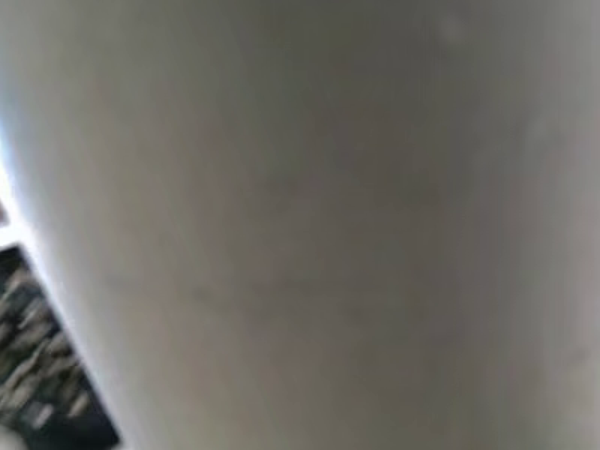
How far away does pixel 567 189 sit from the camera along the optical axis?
52 mm

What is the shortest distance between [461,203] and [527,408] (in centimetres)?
2.3

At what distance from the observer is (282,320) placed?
52 mm

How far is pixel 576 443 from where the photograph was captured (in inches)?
2.35

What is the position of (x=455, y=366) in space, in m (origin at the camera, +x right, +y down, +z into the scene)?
(0.014, 0.013, 0.054)

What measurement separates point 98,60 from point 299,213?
0.75 inches

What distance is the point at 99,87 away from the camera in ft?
0.16

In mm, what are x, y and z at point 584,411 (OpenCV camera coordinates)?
(29, 19, 59)

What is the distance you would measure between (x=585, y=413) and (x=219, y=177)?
4.4 centimetres

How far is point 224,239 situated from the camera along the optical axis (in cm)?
5.0

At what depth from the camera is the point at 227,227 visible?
5.0 cm

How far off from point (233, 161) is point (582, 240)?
0.03m

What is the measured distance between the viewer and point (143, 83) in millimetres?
47

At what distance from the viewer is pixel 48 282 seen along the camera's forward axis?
0.06 m

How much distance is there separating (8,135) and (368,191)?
0.03 meters

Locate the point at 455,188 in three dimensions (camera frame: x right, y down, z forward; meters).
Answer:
(0.013, -0.003, 0.049)

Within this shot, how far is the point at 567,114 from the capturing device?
0.05m
